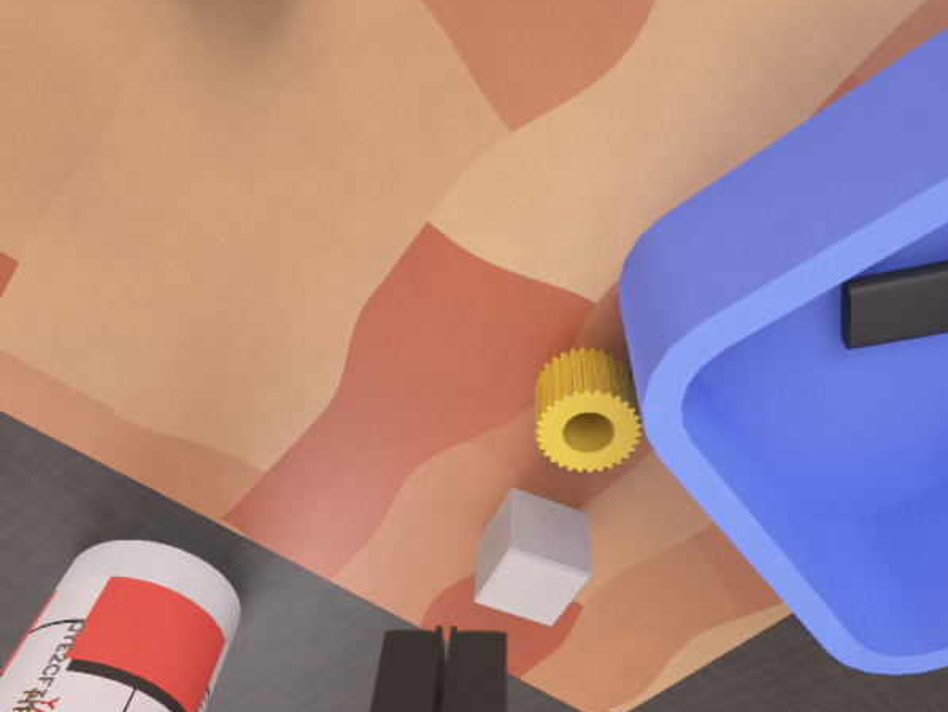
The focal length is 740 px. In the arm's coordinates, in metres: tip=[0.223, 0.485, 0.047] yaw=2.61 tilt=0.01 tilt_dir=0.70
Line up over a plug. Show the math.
Plug: pixel (929, 299)
Spot straight below the gripper: (489, 274)
Gap right in the image ~ 0.107 m
Gap up in the image ~ -0.001 m
Image right, in the arm's axes = (cos(yaw), sin(yaw)) = (cos(2.61), sin(2.61)) = (-0.862, 0.507)
Image up, in the arm's axes = (-sin(yaw), cos(yaw)) = (-0.507, -0.862)
Move = gap right * image right + gap up * image up = 0.107 * (-0.862, 0.507) + (-0.001) * (-0.507, -0.862) = (-0.092, 0.055) m
Target = tip + move = (0.223, 0.485) + (-0.092, 0.055) = (0.131, 0.540) m
Distance to move = sqrt((-0.092)**2 + 0.055**2) = 0.107 m
Already lined up (within 0.02 m)? 0.107 >= 0.02, so no
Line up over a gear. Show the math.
Gear: pixel (580, 393)
Spot straight below the gripper: (489, 274)
Gap right in the image ~ 0.023 m
Gap up in the image ~ -0.024 m
Image right, in the arm's axes = (cos(yaw), sin(yaw)) = (cos(2.61), sin(2.61)) = (-0.862, 0.507)
Image up, in the arm's axes = (-sin(yaw), cos(yaw)) = (-0.507, -0.862)
Move = gap right * image right + gap up * image up = 0.023 * (-0.862, 0.507) + (-0.024) * (-0.507, -0.862) = (-0.008, 0.032) m
Target = tip + move = (0.223, 0.485) + (-0.008, 0.032) = (0.215, 0.517) m
Distance to move = sqrt((-0.008)**2 + 0.032**2) = 0.033 m
Already lined up (within 0.02 m)? 0.033 >= 0.02, so no
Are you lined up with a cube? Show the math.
Cube: pixel (532, 558)
Spot straight below the gripper: (489, 274)
Gap right in the image ~ 0.012 m
Gap up in the image ~ -0.075 m
Image right, in the arm's axes = (cos(yaw), sin(yaw)) = (cos(2.61), sin(2.61)) = (-0.862, 0.507)
Image up, in the arm's axes = (-sin(yaw), cos(yaw)) = (-0.507, -0.862)
Move = gap right * image right + gap up * image up = 0.012 * (-0.862, 0.507) + (-0.075) * (-0.507, -0.862) = (0.028, 0.071) m
Target = tip + move = (0.223, 0.485) + (0.028, 0.071) = (0.251, 0.556) m
Distance to move = sqrt(0.028**2 + 0.071**2) = 0.076 m
Lined up (within 0.02 m)? 0.076 >= 0.02, so no
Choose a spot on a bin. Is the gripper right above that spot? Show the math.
Bin: pixel (821, 423)
Spot straight below the gripper: (489, 274)
Gap right in the image ~ 0.094 m
Gap up in the image ~ -0.045 m
Image right, in the arm's axes = (cos(yaw), sin(yaw)) = (cos(2.61), sin(2.61)) = (-0.862, 0.507)
Image up, in the arm's axes = (-sin(yaw), cos(yaw)) = (-0.507, -0.862)
Move = gap right * image right + gap up * image up = 0.094 * (-0.862, 0.507) + (-0.045) * (-0.507, -0.862) = (-0.058, 0.086) m
Target = tip + move = (0.223, 0.485) + (-0.058, 0.086) = (0.165, 0.571) m
Distance to move = sqrt((-0.058)**2 + 0.086**2) = 0.104 m
Lined up (within 0.02 m)? 0.104 >= 0.02, so no
